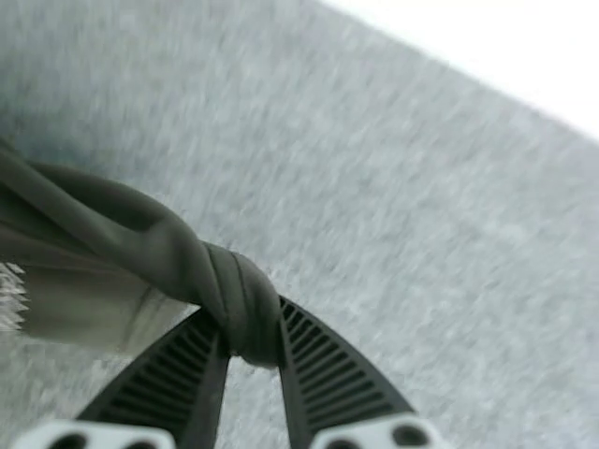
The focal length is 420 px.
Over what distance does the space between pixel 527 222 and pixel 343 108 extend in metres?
0.196

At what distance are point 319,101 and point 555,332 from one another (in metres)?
0.280

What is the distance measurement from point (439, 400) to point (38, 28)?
16.05 inches

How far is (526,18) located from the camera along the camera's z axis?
0.391 meters

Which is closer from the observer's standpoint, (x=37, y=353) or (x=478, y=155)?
(x=37, y=353)

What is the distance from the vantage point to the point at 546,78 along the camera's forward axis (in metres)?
0.417

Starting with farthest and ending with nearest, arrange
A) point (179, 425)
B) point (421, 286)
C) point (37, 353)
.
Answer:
1. point (421, 286)
2. point (37, 353)
3. point (179, 425)

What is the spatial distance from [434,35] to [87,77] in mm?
313

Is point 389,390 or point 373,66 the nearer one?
point 389,390

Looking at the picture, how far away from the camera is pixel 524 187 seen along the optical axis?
397mm

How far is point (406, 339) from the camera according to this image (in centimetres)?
32.3

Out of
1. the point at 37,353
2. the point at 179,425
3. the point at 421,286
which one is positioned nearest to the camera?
the point at 179,425

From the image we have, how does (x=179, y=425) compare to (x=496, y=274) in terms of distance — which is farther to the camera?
(x=496, y=274)

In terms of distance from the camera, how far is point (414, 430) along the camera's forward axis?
75 mm

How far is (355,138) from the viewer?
365 millimetres

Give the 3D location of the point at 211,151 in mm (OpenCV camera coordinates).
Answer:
(-63, -53, 328)

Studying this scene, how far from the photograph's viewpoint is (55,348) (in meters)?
0.260

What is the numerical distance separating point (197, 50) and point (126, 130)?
9.2cm

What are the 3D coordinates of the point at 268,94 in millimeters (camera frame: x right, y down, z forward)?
(-22, -105, 356)

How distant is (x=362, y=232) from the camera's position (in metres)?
0.341

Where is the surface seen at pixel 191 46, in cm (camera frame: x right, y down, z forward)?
(-8.4, -14.2, 35.0)

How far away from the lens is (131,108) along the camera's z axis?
1.051 ft

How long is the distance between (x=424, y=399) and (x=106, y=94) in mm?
326
